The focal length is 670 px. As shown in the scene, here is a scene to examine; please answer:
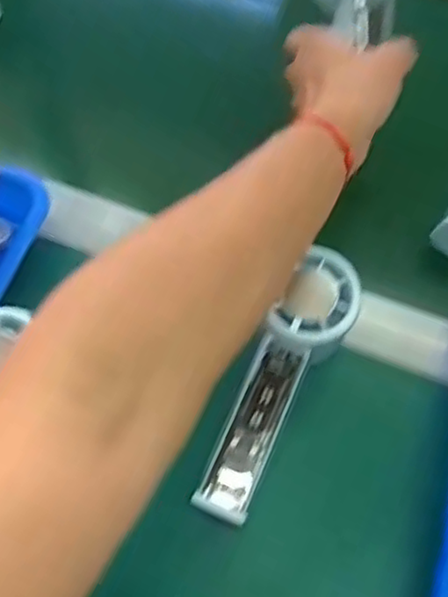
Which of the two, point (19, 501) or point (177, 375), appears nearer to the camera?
point (19, 501)

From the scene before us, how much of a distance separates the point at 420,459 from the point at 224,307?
192 millimetres

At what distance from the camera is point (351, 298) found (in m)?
0.372

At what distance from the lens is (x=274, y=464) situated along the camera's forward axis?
1.322 ft

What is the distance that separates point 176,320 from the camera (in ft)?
0.830

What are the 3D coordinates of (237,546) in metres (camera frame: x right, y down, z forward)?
(0.008, 0.143, 0.390)

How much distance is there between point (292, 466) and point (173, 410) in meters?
0.173

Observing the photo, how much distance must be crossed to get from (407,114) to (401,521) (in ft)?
1.233

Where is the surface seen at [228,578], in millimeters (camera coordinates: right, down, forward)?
(3, 159, 386)

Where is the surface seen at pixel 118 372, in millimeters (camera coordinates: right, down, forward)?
(-36, 25, 232)

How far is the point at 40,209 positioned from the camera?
43.3cm

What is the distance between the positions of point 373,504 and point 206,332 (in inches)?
7.55

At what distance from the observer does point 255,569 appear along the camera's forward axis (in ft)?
1.269

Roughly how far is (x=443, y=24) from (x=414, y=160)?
124 millimetres

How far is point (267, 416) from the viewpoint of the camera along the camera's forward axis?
1.204ft

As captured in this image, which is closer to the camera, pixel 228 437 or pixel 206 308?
pixel 206 308

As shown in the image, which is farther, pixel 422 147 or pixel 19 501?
pixel 422 147

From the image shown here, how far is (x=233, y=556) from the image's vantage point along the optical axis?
389mm

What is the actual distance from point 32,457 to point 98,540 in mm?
35

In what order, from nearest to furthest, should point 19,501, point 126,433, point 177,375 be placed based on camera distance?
point 19,501 → point 126,433 → point 177,375

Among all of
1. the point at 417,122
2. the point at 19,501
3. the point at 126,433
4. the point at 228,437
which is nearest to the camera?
the point at 19,501

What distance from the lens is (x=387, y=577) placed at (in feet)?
1.235

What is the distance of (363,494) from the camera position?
0.394 metres
